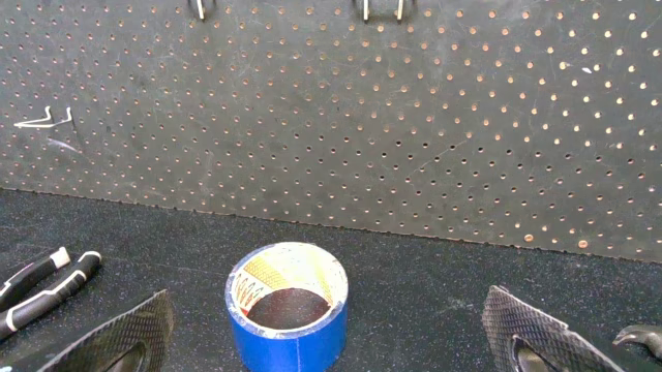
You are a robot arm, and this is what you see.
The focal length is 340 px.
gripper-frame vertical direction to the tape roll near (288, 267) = down
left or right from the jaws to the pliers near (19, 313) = left
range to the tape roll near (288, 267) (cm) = 28.0
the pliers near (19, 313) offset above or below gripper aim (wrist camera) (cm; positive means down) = 13.6
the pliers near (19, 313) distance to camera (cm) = 26.3
